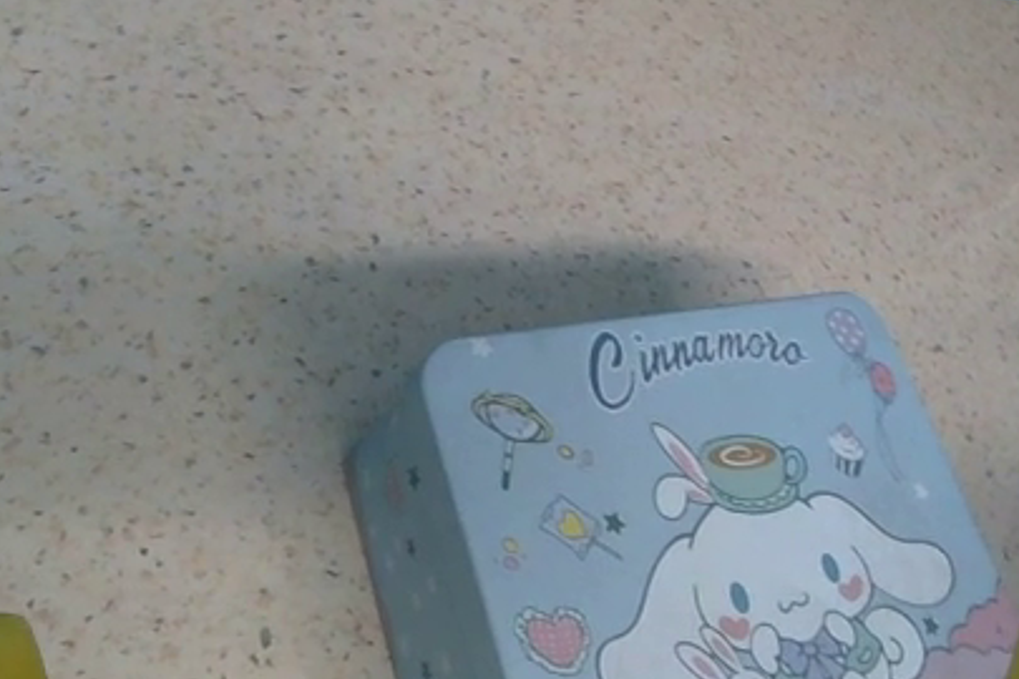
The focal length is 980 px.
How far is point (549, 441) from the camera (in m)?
0.25
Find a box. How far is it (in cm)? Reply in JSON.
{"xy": [678, 562], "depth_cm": 25.4}
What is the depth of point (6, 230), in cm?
29.6
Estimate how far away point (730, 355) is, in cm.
29.4
